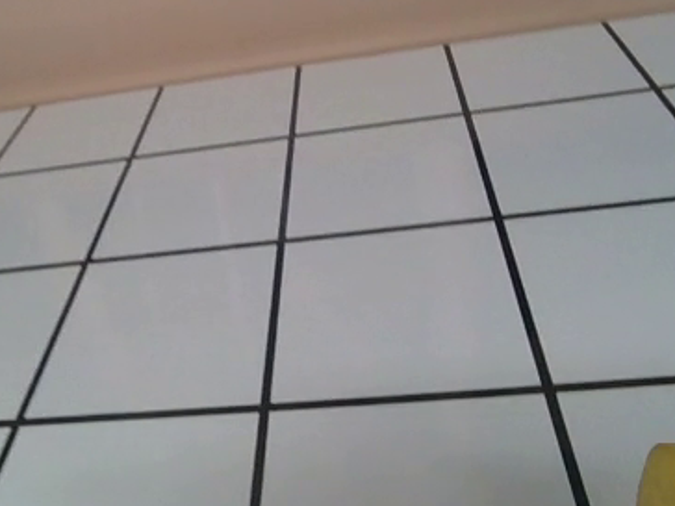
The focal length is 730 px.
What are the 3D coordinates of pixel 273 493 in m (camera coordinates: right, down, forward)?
(-0.021, 0.079, 0.242)

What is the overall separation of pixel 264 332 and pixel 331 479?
76 mm

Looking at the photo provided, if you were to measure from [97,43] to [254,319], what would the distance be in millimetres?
331

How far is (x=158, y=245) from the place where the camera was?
0.36 meters

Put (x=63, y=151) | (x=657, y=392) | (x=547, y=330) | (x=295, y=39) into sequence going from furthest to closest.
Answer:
(x=295, y=39) > (x=63, y=151) > (x=547, y=330) > (x=657, y=392)

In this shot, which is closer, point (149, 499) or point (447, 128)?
point (149, 499)

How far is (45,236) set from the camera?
1.247 feet

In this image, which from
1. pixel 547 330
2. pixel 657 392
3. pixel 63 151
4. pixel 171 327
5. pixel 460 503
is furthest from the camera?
pixel 63 151

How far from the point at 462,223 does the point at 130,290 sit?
0.16 m

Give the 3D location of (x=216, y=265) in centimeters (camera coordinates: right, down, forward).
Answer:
(-5.7, 0.6, 34.2)

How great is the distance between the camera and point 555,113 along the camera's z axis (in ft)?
1.33

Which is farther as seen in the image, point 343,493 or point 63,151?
point 63,151

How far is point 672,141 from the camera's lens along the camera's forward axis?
0.37 metres

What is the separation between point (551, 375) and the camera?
26.7 centimetres

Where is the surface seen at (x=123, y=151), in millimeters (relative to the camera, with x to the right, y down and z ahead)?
(-134, -64, 443)

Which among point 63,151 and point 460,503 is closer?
point 460,503

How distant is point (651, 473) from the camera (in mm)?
96

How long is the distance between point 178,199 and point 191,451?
0.17m

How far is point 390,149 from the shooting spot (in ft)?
1.31

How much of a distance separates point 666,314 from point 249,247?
0.18 metres

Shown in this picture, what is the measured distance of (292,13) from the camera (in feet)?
1.73

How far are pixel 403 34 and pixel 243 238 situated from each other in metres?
0.25

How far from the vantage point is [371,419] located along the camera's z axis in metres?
0.26
